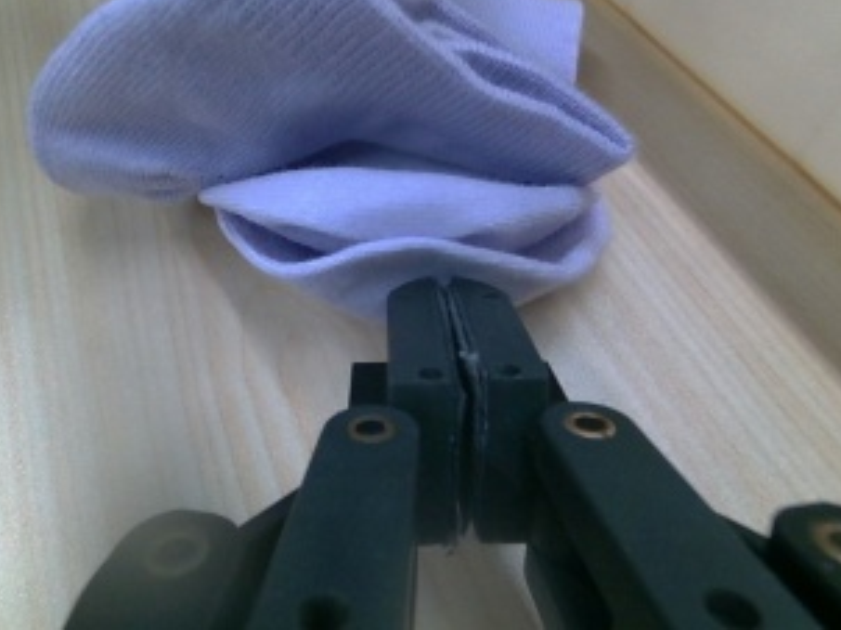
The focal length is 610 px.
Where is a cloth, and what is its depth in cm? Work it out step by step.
Pixel: (346, 98)
Edge pixels: (42, 72), (588, 181)
Size in pixels = √((588 − 42)² + (181 − 72)²) = 557 px
Actual size ≈ 8.2 cm
Distance = focal length × actual size / size in pixels = 610 × 8.2 / 557 = 9.0 cm
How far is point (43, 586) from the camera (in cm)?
9.8
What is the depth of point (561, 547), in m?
0.064
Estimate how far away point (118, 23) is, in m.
0.079
